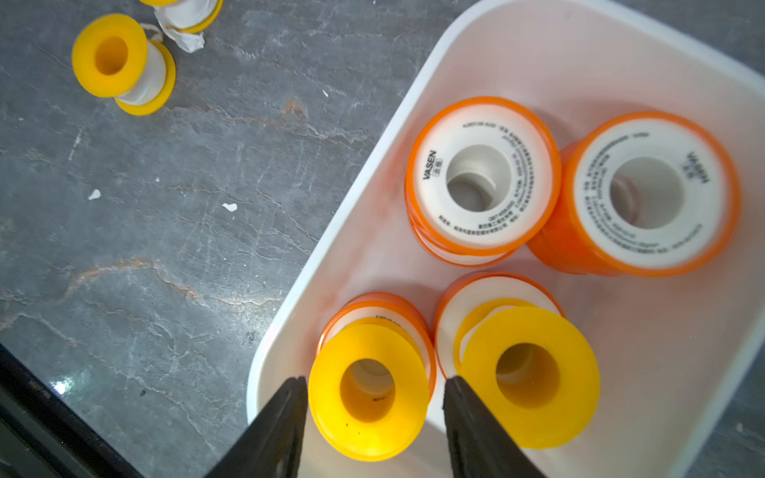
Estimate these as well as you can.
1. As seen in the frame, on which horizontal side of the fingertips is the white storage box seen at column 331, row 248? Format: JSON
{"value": "left"}
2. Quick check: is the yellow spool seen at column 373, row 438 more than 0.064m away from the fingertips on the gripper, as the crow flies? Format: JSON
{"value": false}
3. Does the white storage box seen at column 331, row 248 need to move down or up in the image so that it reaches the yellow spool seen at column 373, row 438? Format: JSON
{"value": "down"}
